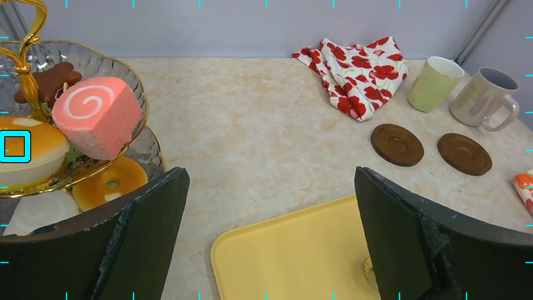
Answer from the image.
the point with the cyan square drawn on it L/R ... Left.
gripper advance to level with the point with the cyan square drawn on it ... 3 centimeters.
